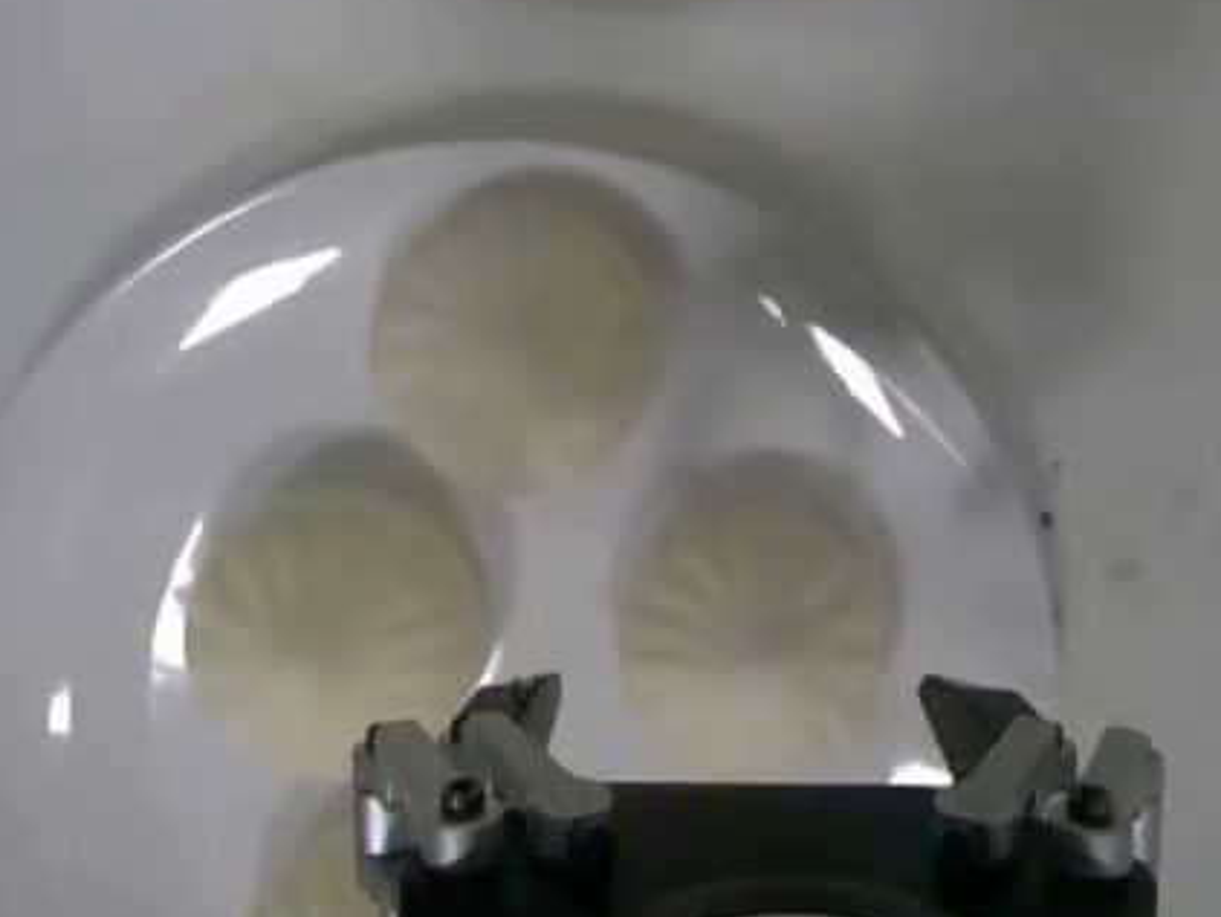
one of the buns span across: 7.9 cm
